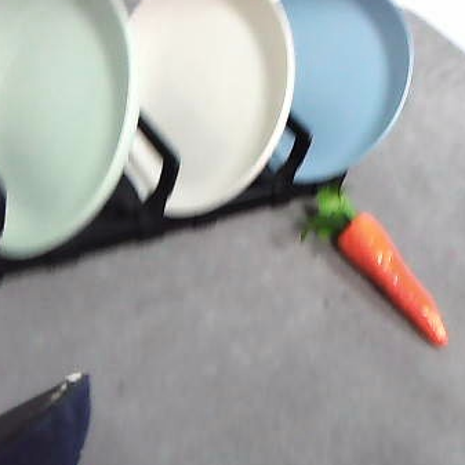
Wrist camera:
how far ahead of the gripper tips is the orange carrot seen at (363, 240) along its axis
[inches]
16.5
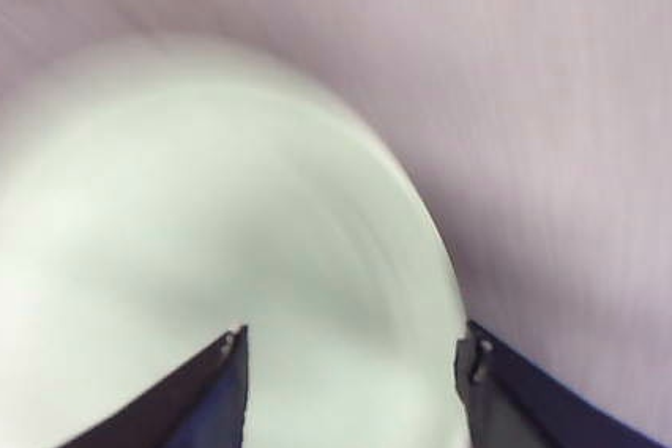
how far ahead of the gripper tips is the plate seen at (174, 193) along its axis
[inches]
5.5
